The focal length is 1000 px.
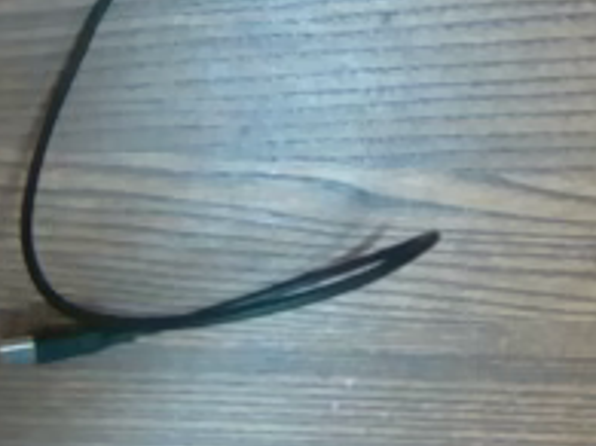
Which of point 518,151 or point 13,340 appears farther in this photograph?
point 518,151

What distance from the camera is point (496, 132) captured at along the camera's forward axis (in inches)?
15.51

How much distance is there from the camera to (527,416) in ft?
1.337

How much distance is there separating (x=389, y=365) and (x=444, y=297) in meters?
0.034

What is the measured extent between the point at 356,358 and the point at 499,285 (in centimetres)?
6.5

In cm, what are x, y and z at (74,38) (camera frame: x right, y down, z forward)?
(-8.2, -6.8, 36.2)

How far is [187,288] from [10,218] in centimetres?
7.1

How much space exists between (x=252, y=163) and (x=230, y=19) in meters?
0.055

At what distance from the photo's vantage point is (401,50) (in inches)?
15.12

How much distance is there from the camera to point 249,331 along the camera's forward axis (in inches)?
15.11

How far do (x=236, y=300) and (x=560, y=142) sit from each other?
0.144 metres

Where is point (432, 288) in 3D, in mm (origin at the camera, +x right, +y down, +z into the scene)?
(53, 26, 395)

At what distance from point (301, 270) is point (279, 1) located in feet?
0.338

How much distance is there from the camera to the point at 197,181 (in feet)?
1.230

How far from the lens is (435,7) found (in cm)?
38.5

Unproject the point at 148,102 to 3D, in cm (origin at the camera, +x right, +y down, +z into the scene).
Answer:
(-5.6, -4.5, 36.9)

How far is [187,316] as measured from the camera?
37.8cm

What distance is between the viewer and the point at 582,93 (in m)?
0.399

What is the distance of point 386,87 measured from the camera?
384mm
